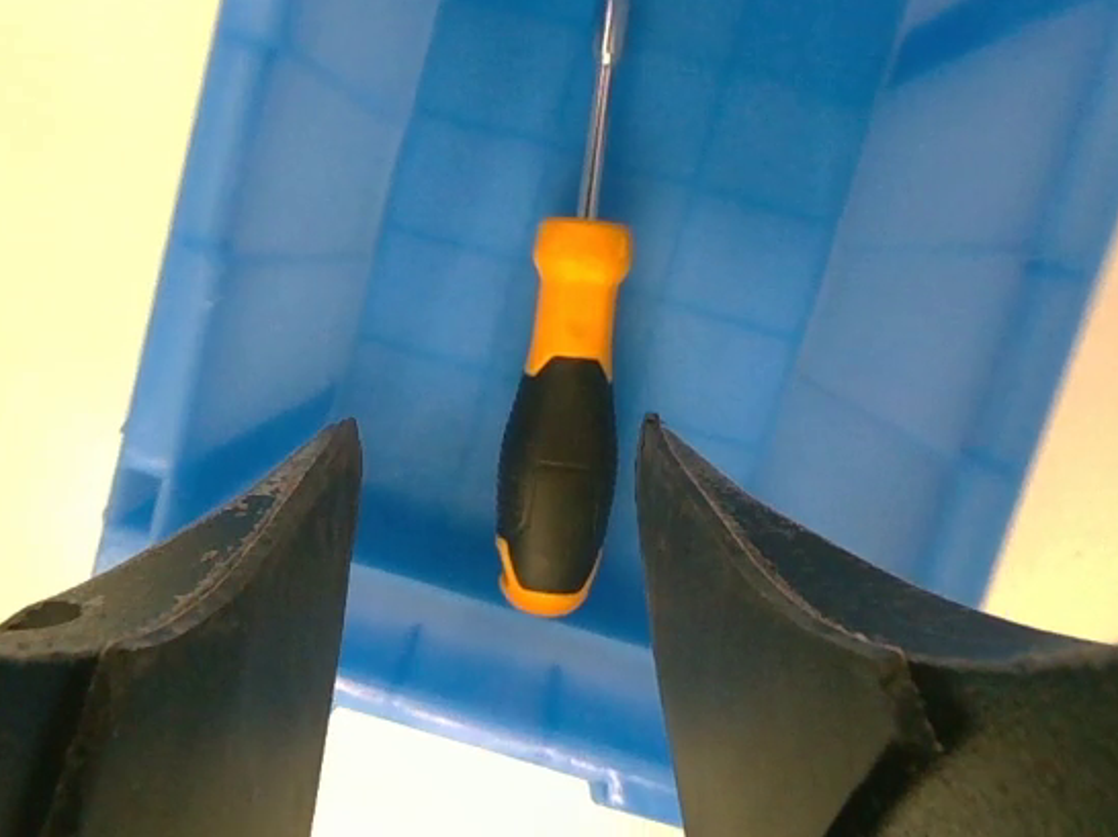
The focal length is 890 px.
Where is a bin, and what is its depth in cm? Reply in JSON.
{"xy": [285, 207], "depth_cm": 17.5}
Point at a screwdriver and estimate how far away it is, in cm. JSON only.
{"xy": [580, 295], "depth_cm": 22.8}
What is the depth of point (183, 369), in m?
0.152
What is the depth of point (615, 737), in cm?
22.1
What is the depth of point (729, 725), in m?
0.089
